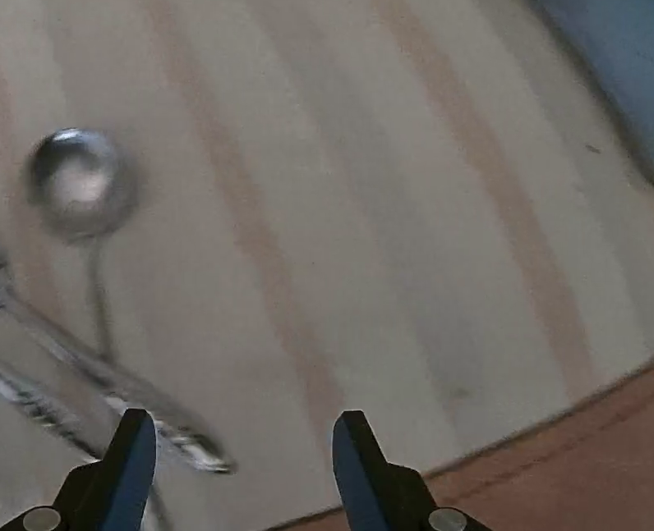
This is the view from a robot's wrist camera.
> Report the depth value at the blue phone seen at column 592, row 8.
Depth: 0.165 m.
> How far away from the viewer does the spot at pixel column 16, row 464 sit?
The camera is 0.162 m from the spot at pixel column 16, row 464.
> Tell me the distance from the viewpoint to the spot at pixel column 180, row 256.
The spot at pixel column 180, row 256 sits about 0.168 m away.
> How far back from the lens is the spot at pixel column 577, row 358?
Approximately 0.153 m.
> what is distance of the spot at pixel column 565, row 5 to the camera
0.166 m, roughly.
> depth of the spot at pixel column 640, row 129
The spot at pixel column 640, row 129 sits about 0.159 m away.
